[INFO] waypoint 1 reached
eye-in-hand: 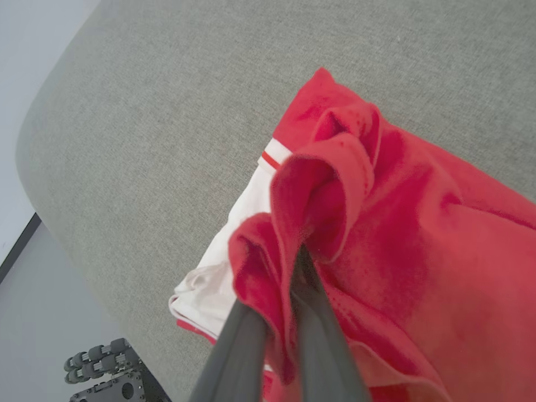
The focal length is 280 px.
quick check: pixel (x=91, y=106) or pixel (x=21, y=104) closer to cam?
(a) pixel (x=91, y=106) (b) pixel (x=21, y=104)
(a) pixel (x=91, y=106)
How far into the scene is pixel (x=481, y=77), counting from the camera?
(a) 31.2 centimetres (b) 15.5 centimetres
(b) 15.5 centimetres
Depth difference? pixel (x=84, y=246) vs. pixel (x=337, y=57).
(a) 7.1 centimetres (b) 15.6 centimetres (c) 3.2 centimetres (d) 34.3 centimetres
(a) 7.1 centimetres
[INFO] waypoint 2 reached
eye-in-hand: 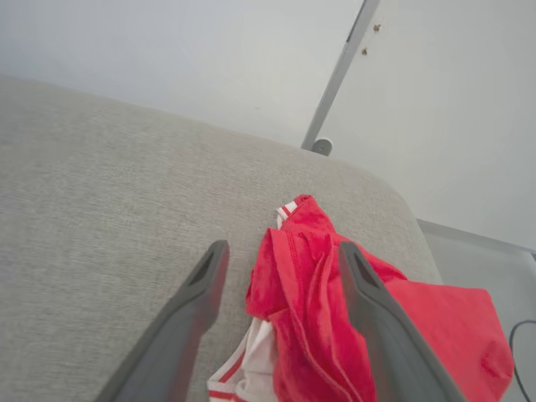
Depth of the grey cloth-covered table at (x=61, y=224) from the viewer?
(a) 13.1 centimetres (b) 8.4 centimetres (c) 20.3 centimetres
(c) 20.3 centimetres
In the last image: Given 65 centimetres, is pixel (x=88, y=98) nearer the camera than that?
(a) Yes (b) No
(a) Yes
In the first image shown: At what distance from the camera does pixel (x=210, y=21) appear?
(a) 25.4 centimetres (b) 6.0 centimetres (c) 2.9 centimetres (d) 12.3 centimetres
(a) 25.4 centimetres
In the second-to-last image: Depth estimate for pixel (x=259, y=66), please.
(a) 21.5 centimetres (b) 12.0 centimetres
(a) 21.5 centimetres
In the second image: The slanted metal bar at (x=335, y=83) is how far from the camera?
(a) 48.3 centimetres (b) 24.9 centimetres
(a) 48.3 centimetres
